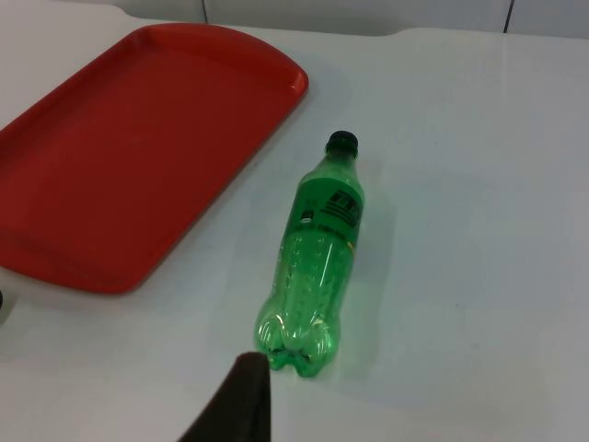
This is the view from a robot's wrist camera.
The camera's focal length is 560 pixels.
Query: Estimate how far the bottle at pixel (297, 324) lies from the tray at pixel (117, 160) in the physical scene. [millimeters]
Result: About 296 mm.
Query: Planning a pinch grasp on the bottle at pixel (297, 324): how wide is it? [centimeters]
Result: About 5.9 cm.
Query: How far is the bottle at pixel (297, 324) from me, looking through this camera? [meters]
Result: About 0.401 m.
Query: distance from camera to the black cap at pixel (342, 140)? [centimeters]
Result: About 53.0 cm.
